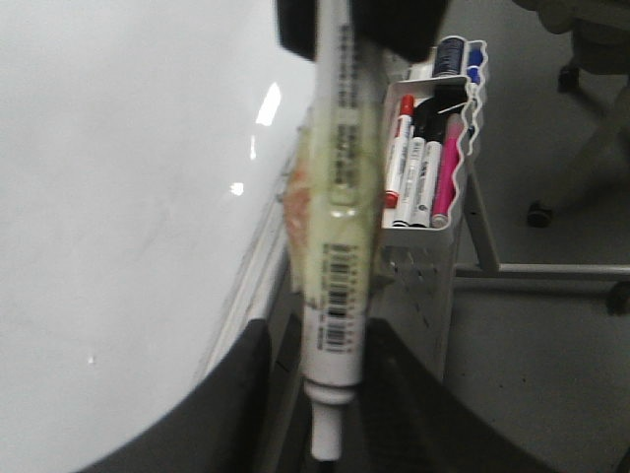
how far from the marker at (425, 108) are the gripper tips right now
Report lengths in millimetres. Format: JSON
Answer: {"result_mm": 430}
Hey, is the pink pen at (445, 192) within 800 millimetres of your fingertips right now? Format: JSON
Answer: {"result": true}
